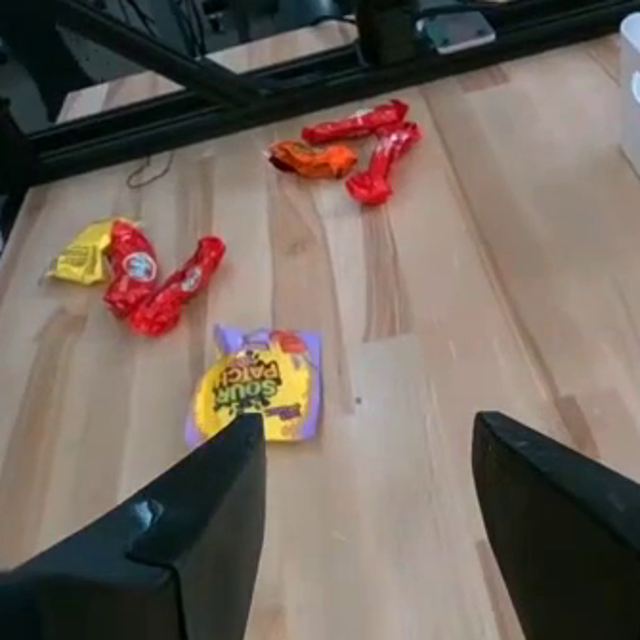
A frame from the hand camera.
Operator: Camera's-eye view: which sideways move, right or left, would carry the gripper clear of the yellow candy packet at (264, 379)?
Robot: right
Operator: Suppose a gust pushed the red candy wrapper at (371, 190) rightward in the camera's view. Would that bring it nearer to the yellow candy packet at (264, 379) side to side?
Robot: no
